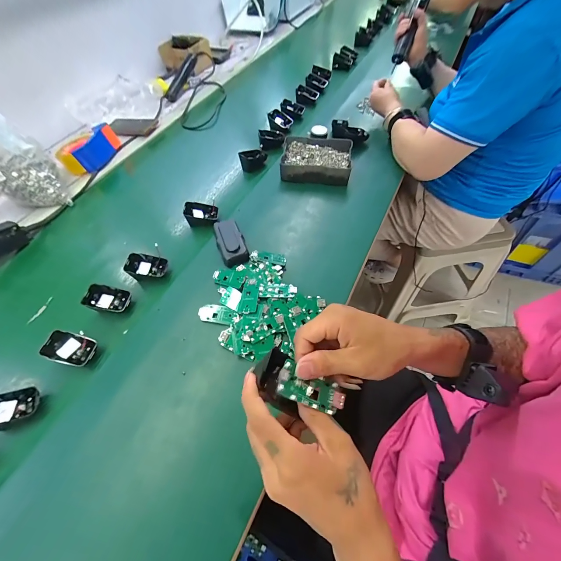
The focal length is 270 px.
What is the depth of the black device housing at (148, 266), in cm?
50.9
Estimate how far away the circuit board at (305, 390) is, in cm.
24.8
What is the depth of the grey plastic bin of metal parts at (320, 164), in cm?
64.9
